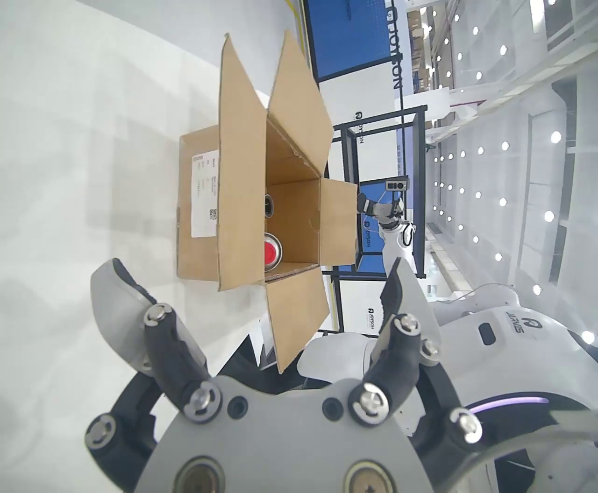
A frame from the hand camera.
The range from the camera to the surface at <477, 111> is 402.3 cm.
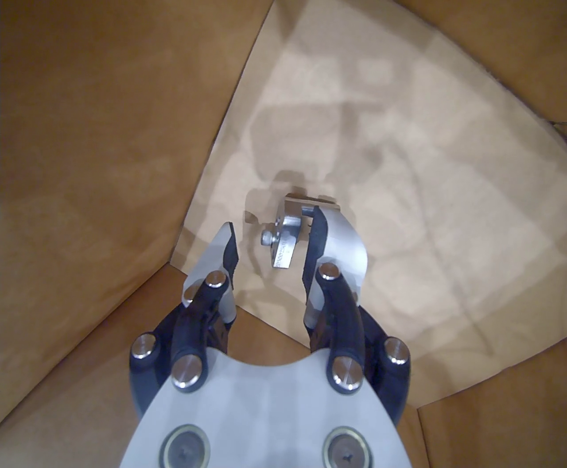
The range from the camera to the surface at <478, 53> is 7.9 cm.
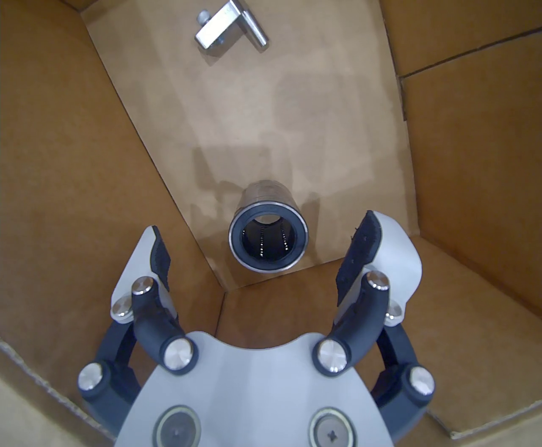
The range from the camera to the surface at <388, 321> is 7.5 cm.
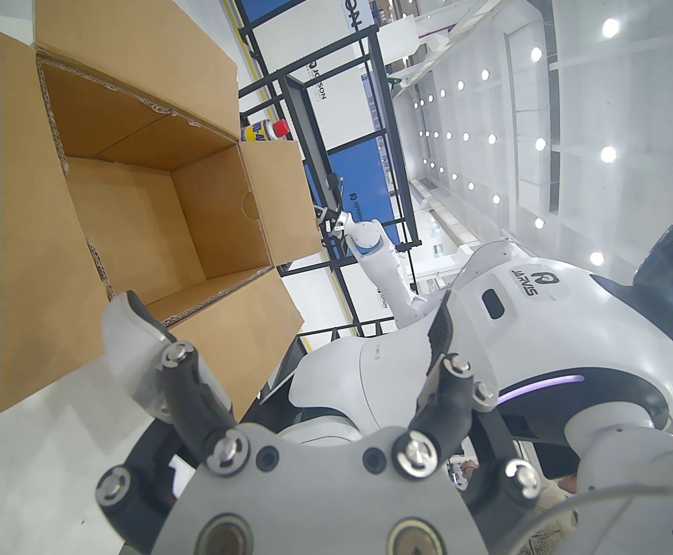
The range from the camera to the surface at <280, 64> is 256.2 cm.
